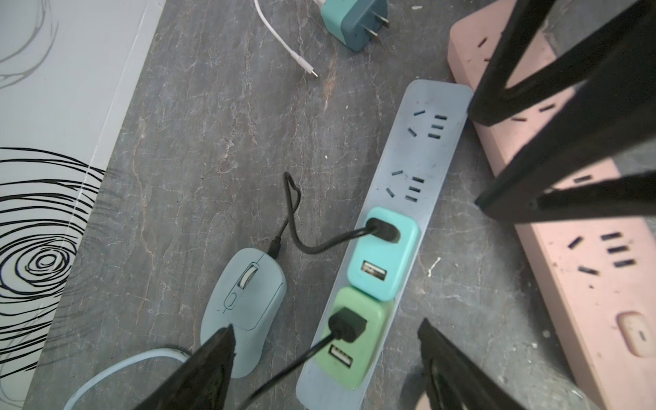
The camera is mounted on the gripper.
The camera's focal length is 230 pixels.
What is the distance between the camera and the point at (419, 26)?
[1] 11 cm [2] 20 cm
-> 2
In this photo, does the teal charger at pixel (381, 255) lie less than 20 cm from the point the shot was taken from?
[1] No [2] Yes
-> 2
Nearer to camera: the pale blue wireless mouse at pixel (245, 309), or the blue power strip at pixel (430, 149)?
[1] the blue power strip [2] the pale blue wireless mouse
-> 1
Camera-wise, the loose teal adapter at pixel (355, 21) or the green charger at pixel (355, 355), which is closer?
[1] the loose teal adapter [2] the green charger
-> 2
